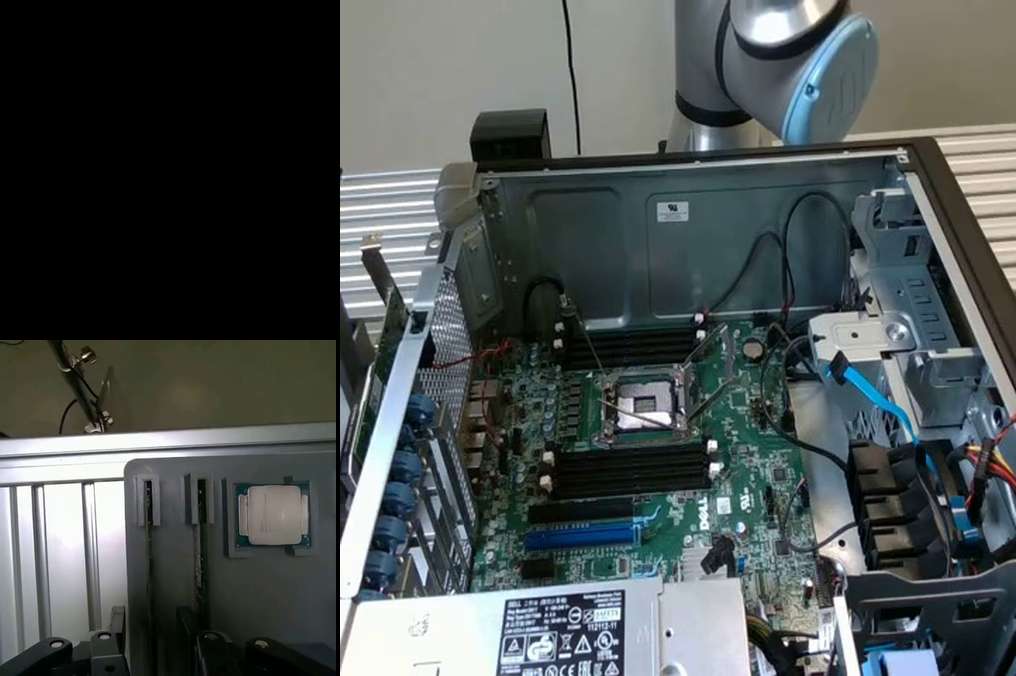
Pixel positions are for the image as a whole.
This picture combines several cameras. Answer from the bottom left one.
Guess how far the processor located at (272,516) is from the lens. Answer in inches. The depth is 7.6 in.
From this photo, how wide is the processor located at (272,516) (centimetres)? I'd say 5.2 cm.
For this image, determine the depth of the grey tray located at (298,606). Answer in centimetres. I'd say 20.6 cm.
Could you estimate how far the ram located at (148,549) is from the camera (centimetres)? Estimated at 19.9 cm.
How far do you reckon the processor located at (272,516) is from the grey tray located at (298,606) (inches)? ~2.9 in
